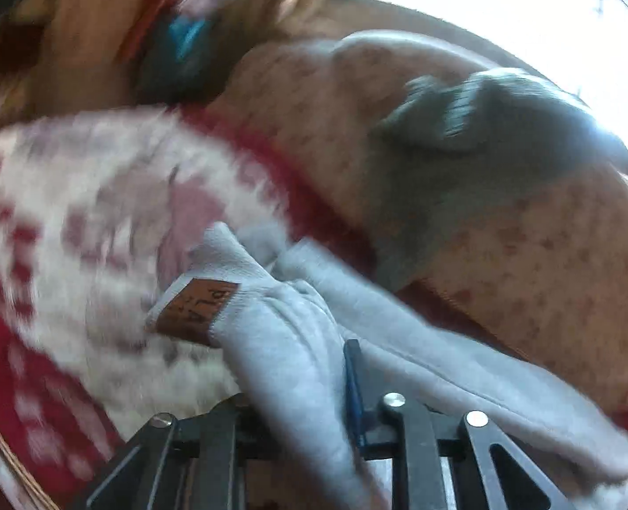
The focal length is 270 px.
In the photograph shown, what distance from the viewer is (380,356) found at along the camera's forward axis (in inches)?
7.29

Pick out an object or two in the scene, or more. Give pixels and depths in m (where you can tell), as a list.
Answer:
- brown label [196, 311]
- dark grey-green cloth [496, 125]: 0.360 m
- pants [285, 359]: 0.084 m

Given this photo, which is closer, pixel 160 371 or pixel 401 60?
pixel 160 371

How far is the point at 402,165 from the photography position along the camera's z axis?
406 mm

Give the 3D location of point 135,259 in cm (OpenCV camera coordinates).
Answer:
(-13.6, 0.1, 17.5)

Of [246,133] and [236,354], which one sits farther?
[246,133]

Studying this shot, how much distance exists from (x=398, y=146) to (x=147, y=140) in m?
0.379

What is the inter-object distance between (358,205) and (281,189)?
0.128 metres

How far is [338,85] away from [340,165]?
19.2 cm

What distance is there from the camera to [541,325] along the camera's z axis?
0.357 metres

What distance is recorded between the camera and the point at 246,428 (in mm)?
71

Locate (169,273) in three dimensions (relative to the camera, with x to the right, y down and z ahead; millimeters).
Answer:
(-117, 13, 196)

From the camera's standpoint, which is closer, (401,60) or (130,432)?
(130,432)

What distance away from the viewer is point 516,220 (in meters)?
0.390

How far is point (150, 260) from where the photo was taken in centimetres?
18.6

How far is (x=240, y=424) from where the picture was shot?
7.0cm

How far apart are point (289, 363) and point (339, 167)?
0.402 m

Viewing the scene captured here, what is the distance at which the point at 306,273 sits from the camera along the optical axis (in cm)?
23.2
